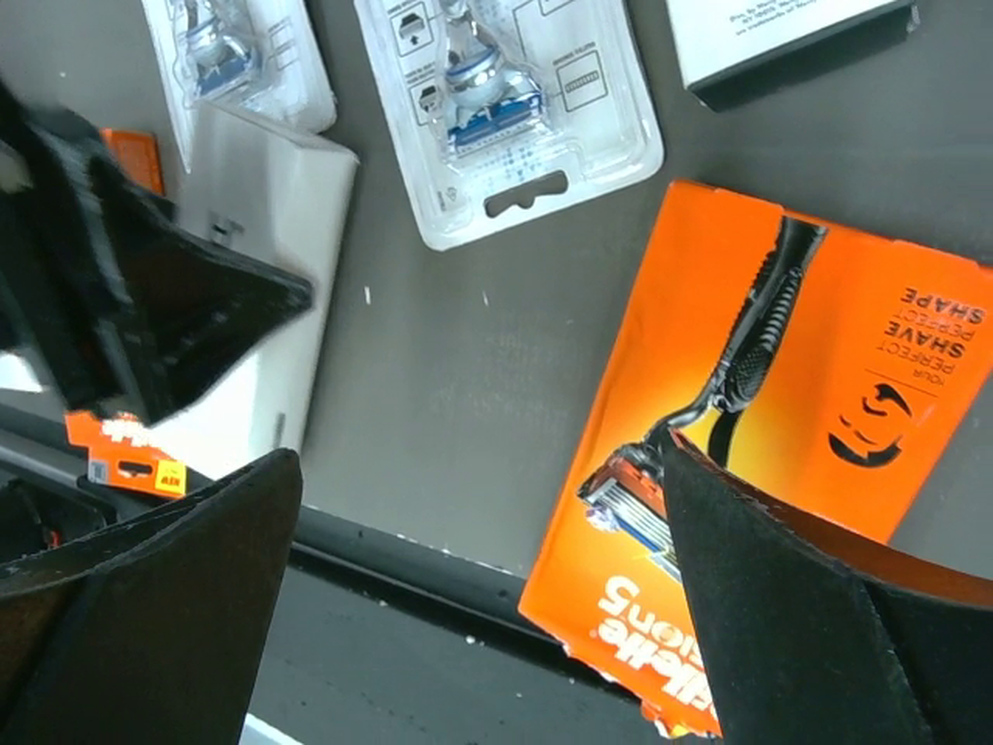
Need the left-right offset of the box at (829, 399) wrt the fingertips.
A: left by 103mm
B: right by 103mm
B
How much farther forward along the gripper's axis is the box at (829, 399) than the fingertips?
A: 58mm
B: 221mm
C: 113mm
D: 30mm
D
